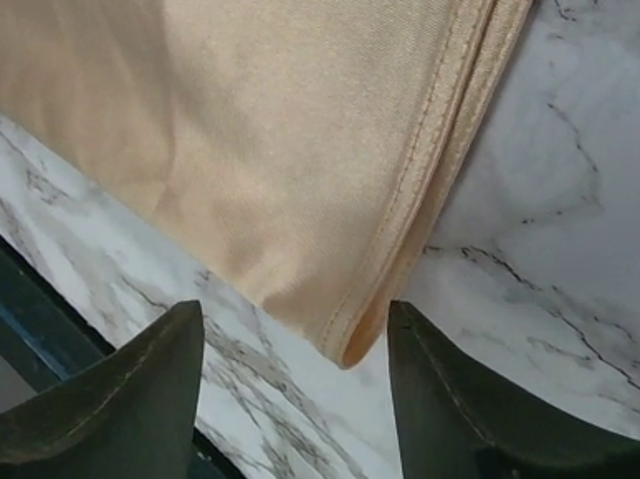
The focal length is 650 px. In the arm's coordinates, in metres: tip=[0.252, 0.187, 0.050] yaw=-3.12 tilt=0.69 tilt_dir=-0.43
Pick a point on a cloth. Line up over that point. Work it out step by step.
Cloth: at (258, 28)
Spot straight below the gripper: (359, 258)
Error right in the picture: about -0.032 m
Error up in the picture: about 0.054 m
Picture right, in the arm's axes = (cos(yaw), sin(yaw)) = (cos(-3.12), sin(-3.12)) = (-1.000, -0.022)
Picture up, in the arm's axes = (-sin(yaw), cos(yaw)) = (0.022, -1.000)
Move = error right * picture right + error up * picture up = -0.032 * (-1.000, -0.022) + 0.054 * (0.022, -1.000) = (0.033, -0.053) m
New position = tip + move = (0.252, 0.187) + (0.033, -0.053) = (0.285, 0.134) m
Length of the move = sqrt(0.033^2 + (-0.053)^2) = 0.062 m
Already lined up (within 0.02 m)? 0.062 >= 0.02, so no
